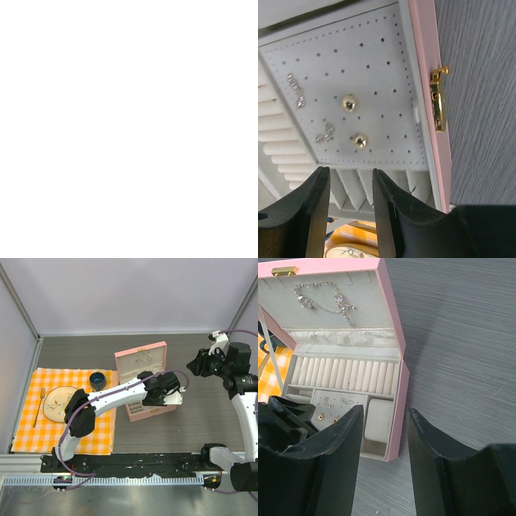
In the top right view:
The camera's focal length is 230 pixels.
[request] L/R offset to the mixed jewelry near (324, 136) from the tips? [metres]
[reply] left: 0.020
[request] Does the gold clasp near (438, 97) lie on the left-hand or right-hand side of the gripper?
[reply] right
